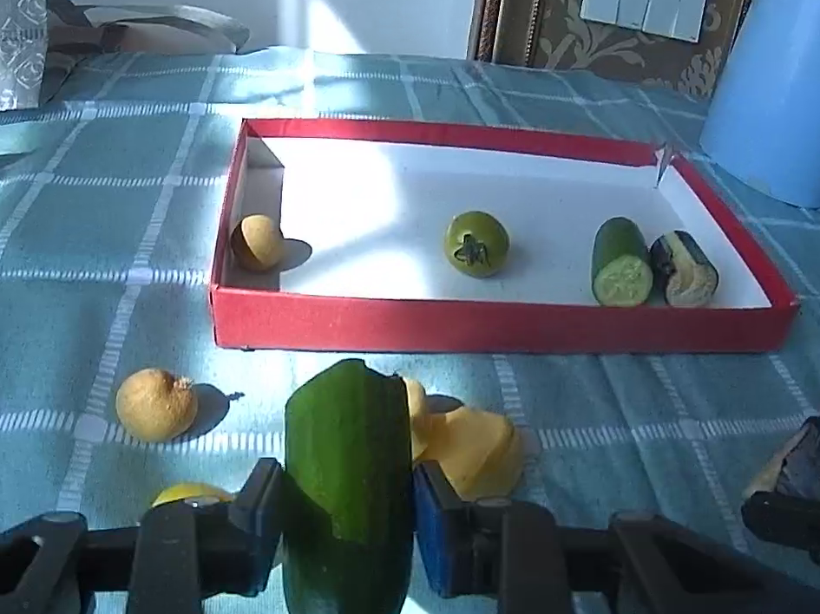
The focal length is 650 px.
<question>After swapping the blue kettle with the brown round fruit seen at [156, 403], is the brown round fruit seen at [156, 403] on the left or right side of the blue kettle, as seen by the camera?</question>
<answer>right</answer>
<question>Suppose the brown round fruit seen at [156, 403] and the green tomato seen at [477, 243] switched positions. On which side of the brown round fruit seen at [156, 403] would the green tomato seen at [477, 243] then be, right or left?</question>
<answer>left</answer>
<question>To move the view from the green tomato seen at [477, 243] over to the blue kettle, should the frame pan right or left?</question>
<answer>right</answer>
